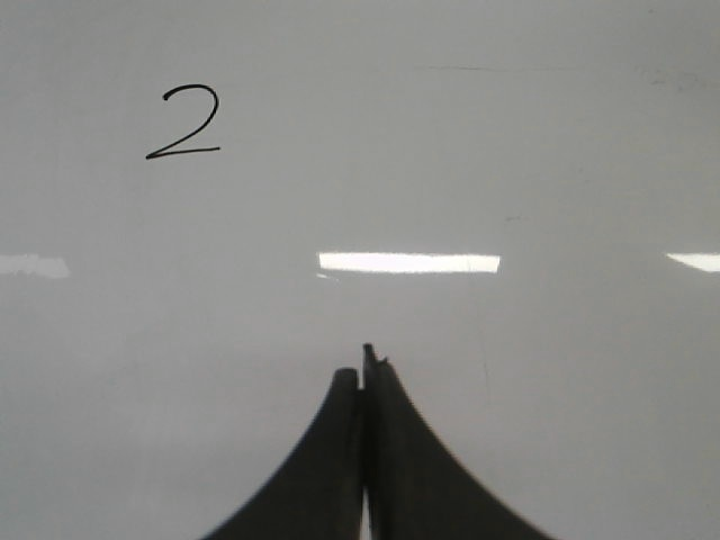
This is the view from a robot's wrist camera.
(1) What distance is the spot at (461, 374) from the camera at? A rough figure will do. Reply in plain English.
Solution: The range from the camera to the spot at (461, 374) is 343mm.
(2) depth from camera for the spot at (125, 140)
A rough figure will do. Reply in plain English.
Solution: By my estimate, the spot at (125, 140) is 366mm from the camera.
(3) If you measured straight from the spot at (448, 314) to the spot at (125, 140) with a ruler, what would you get? A rough figure will do. Reply in plain English.
Solution: The 3D distance between the spot at (448, 314) and the spot at (125, 140) comes to 238mm.
(4) depth from camera for the spot at (448, 314)
A rough figure will do. Reply in plain English.
Solution: The spot at (448, 314) has a depth from the camera of 347mm.
(5) From where this photo was taken, how far away is the spot at (24, 66)? A rough figure will do. Reply in plain English.
Solution: The distance between the lens and the spot at (24, 66) is 373mm.
(6) What's the 3D distance the spot at (581, 434) to the spot at (461, 374)? A rough figure will do. Reply in plain English.
Solution: Measured point to point, the spot at (581, 434) and the spot at (461, 374) are 78mm apart.
(7) Please tell me the depth of the spot at (581, 434) as seen from the camera. A rough figure will do. Reply in plain English.
Solution: From where the picture was taken, the spot at (581, 434) is about 336mm away.
(8) The spot at (308, 117) is how far from the camera? A rough figure will do. Reply in plain English.
Solution: The spot at (308, 117) lies at roughly 364mm from the camera.
